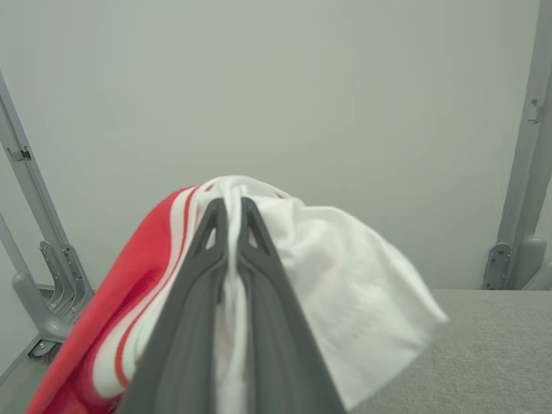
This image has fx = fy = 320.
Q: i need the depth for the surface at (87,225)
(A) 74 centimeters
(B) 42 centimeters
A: A
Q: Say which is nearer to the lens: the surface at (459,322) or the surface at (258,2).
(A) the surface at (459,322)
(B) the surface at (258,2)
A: A
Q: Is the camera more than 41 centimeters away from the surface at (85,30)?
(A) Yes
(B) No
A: A
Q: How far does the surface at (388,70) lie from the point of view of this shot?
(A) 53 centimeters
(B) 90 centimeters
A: A
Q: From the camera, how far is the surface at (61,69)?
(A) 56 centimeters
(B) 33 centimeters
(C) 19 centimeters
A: A
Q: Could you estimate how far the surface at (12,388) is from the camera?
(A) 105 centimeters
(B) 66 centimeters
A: B
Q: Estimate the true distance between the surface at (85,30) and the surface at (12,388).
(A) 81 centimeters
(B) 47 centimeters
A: A
